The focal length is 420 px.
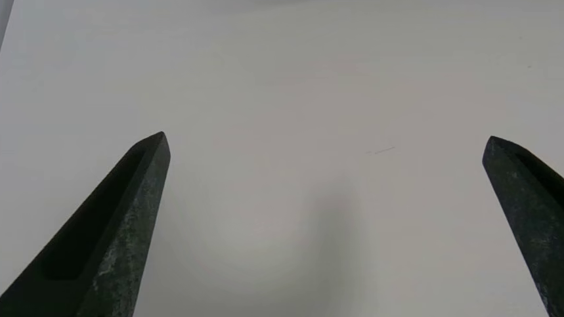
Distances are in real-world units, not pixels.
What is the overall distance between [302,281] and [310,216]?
0.04 m

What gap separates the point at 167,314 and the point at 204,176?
7.9 cm

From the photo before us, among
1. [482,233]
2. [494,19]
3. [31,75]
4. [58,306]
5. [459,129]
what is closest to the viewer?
[58,306]

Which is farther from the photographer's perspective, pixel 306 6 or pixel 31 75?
pixel 31 75

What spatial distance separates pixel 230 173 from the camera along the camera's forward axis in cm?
25.3

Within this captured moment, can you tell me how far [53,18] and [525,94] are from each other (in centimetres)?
35.1

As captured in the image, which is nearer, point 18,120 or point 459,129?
point 459,129

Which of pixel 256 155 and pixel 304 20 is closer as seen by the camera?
pixel 256 155

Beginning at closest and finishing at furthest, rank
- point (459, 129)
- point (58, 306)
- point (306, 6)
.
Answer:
point (58, 306)
point (459, 129)
point (306, 6)

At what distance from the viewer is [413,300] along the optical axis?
204 mm

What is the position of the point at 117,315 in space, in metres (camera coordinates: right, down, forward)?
(-0.031, 0.030, 0.081)

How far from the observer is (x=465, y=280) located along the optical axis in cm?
20.3

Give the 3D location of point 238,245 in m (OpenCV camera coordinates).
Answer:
(-0.024, 0.048, 0.234)

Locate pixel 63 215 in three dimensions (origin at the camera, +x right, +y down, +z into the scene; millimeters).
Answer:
(-136, 35, 265)

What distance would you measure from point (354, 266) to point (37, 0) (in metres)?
0.34

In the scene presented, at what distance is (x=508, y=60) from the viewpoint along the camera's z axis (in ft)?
0.81

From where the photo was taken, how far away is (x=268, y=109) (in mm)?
267

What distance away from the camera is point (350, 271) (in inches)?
8.51

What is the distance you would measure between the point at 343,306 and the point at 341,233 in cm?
3.7

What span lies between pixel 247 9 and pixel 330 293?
0.674 ft

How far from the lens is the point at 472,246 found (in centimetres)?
20.9

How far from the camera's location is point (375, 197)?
23.0 cm

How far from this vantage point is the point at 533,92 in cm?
23.6
